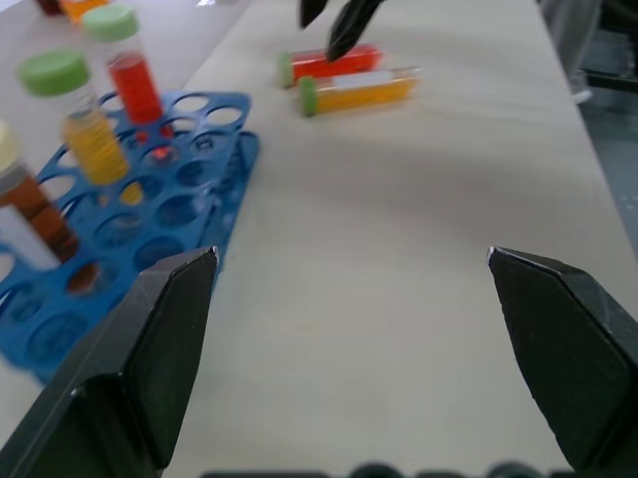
What's the range from the camera to pixel (541,309)? (in centimetres) Answer in a sentence.

In this image, the depth of pixel (541,309) is roughly 8.0 centimetres.

Tell me how far into the scene pixel (76,249) sits, measured from the camera. (in centimetres) Answer in a sentence.

Judging by eye, pixel (76,249) is 22.7 centimetres from the camera.

Quick one: pixel (101,196) or pixel (634,350), which is farther out from the camera? Answer in a sentence.

Of the two, pixel (634,350) and pixel (101,196), the farther is pixel (101,196).

